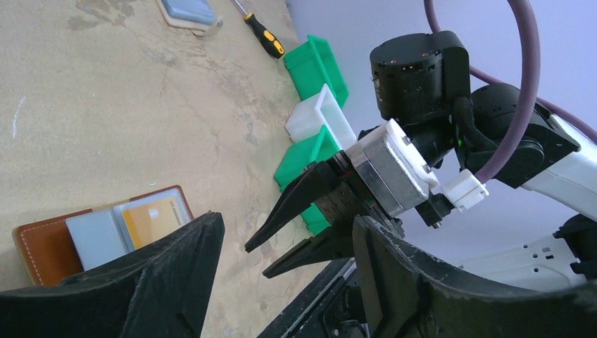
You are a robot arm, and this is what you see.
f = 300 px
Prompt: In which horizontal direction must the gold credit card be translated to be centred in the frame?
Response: right

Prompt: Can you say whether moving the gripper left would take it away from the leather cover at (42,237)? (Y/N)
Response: N

